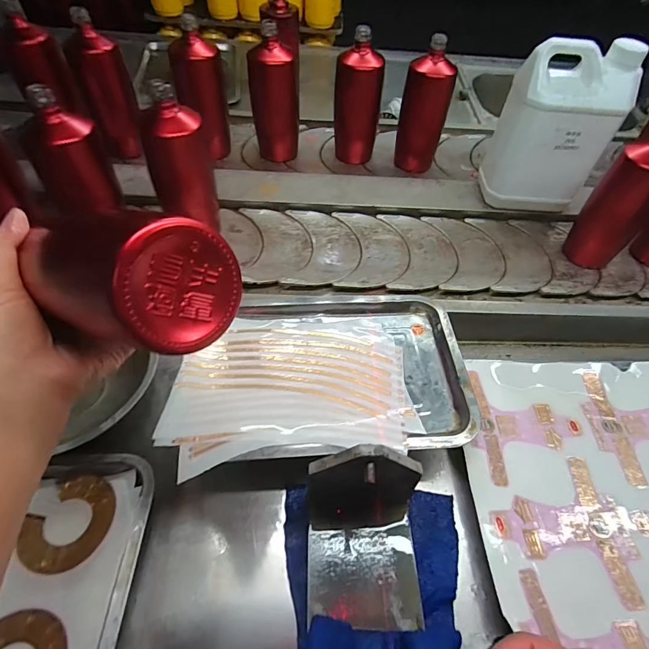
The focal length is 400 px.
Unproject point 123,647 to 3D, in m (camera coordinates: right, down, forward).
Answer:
(-0.163, 0.264, 0.326)

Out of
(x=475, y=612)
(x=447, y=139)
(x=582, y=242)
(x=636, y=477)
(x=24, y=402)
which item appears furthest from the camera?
(x=447, y=139)

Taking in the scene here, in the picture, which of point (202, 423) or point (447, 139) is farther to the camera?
point (447, 139)

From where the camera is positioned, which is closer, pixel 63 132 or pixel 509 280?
pixel 63 132

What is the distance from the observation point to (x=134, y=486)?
1.289ft

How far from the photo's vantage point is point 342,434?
389 mm

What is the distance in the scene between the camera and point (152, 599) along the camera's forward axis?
349 millimetres

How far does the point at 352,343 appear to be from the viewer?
472 mm

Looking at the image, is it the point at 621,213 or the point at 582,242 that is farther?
the point at 582,242

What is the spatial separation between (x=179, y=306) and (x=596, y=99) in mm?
629

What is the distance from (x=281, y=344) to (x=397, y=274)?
0.22 meters

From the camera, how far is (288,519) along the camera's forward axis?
389 millimetres

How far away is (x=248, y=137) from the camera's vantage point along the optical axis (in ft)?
2.69

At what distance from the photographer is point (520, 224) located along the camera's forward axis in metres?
0.69

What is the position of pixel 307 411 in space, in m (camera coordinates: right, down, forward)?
(-0.017, 0.092, 0.417)

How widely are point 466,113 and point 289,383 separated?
90.3cm

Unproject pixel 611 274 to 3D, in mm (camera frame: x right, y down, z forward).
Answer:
(455, -78, 612)

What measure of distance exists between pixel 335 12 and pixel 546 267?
3.825ft

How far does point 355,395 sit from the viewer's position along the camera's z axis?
0.43m

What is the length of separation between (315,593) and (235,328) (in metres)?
0.28

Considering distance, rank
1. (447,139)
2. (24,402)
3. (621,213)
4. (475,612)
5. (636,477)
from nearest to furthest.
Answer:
(24,402) → (475,612) → (636,477) → (621,213) → (447,139)

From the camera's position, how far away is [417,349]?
1.542 ft

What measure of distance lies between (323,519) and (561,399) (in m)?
0.33
